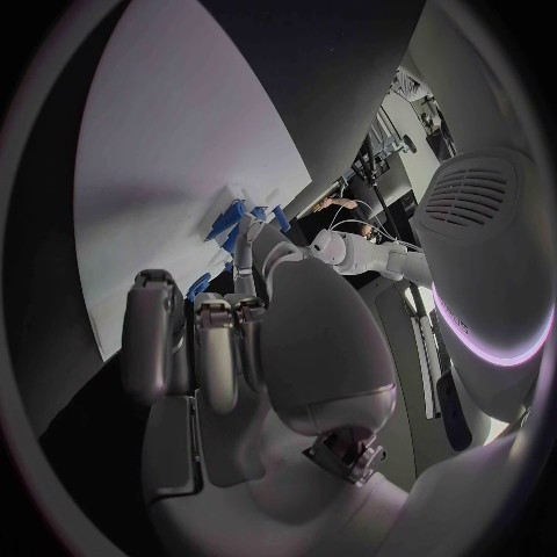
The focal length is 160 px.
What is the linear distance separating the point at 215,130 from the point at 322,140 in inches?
7.01

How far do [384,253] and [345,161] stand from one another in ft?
0.982

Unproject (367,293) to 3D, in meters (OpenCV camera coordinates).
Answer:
(1.726, 0.222, 2.614)

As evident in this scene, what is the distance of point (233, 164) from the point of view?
10.7 centimetres

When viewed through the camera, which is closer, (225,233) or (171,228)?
(171,228)

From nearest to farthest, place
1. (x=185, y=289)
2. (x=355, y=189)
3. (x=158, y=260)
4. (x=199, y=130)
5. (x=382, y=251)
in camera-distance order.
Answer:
(x=199, y=130), (x=158, y=260), (x=185, y=289), (x=382, y=251), (x=355, y=189)

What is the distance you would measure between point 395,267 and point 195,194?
0.631m

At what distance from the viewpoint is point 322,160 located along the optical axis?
0.268 meters

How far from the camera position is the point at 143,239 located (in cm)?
8.9

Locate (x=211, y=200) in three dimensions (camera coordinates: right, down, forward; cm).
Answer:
(-5.7, -5.6, 12.7)

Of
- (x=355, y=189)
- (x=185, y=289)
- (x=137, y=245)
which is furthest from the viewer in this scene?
(x=355, y=189)

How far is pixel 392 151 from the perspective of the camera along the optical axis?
3.520 feet

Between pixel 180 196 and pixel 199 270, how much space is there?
0.204 meters

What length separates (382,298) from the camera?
7.462ft

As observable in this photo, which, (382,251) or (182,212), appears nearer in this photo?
(182,212)

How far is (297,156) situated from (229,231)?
0.115 m

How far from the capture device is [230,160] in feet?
0.332

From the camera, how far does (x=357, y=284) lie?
2842 mm

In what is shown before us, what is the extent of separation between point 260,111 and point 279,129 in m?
0.033

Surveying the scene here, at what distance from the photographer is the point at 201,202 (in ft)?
0.382

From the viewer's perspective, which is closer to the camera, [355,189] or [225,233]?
[225,233]

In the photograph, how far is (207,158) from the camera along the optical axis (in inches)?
3.23

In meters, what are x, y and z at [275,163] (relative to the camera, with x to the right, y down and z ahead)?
(0.001, -0.101, 0.152)
